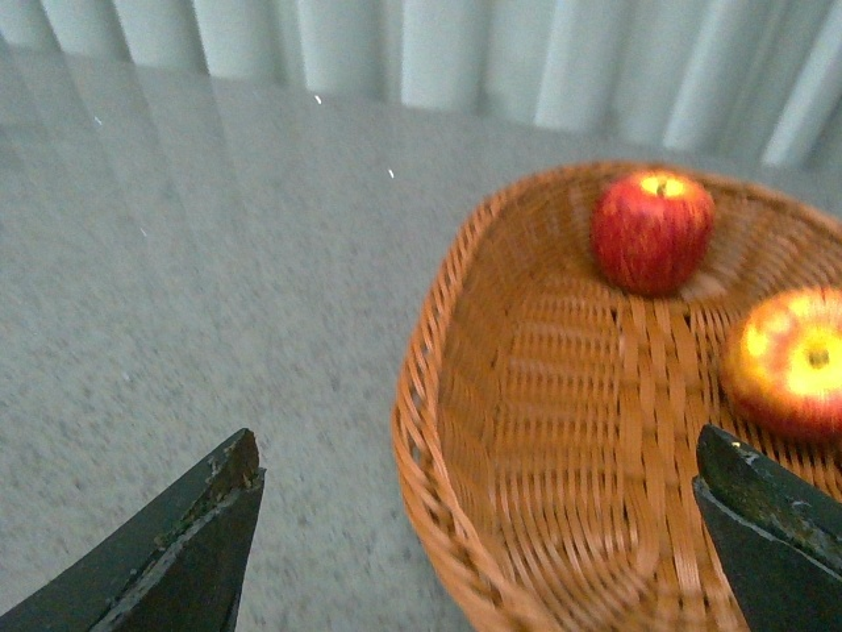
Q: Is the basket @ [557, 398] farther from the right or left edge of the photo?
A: Left
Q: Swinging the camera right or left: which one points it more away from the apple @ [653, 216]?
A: Left
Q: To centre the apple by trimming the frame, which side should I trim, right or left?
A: Left
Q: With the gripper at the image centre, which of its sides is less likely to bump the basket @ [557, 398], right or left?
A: Left
